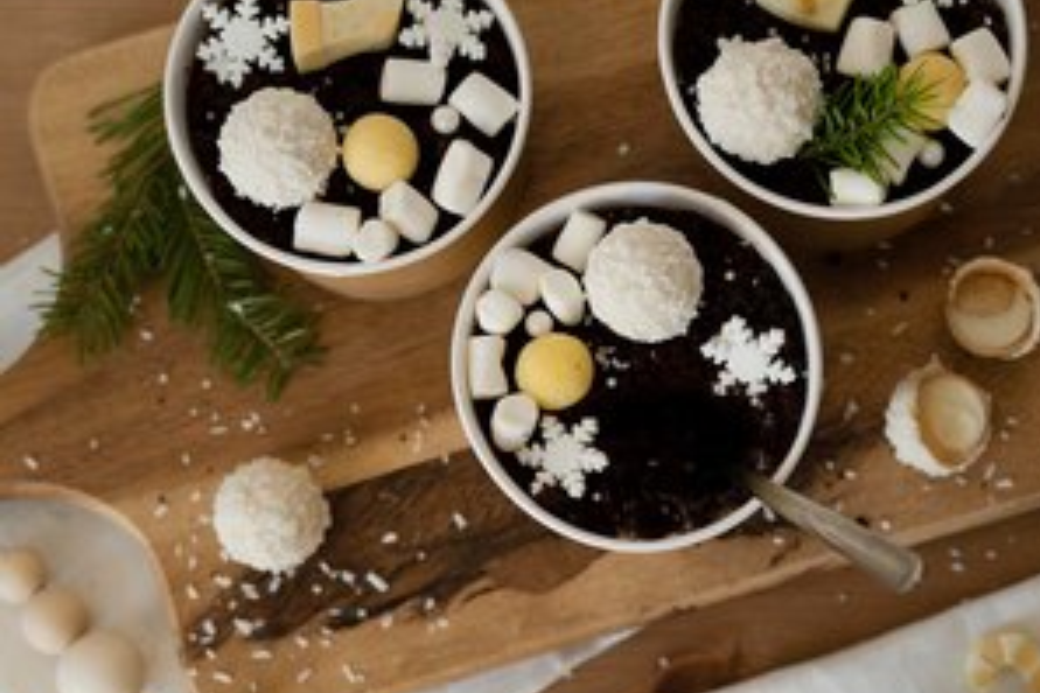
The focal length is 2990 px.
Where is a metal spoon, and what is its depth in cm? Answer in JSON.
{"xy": [842, 533], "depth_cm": 76.3}
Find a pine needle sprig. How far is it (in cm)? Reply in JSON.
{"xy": [173, 260], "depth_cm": 80.7}
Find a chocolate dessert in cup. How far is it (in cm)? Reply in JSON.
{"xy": [351, 103], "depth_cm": 78.5}
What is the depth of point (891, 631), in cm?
83.2
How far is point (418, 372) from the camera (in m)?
0.81
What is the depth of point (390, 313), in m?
0.82
